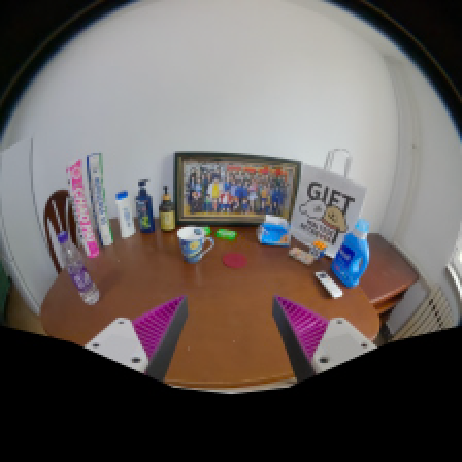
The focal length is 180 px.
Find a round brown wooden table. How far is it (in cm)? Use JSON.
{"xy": [207, 310], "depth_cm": 44.8}
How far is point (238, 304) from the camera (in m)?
0.477
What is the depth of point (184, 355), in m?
0.320
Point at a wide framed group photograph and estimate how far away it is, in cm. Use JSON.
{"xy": [234, 188], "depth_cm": 82.5}
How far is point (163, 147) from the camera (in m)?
0.743
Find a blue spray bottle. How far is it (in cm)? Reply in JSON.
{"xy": [353, 256], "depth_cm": 51.8}
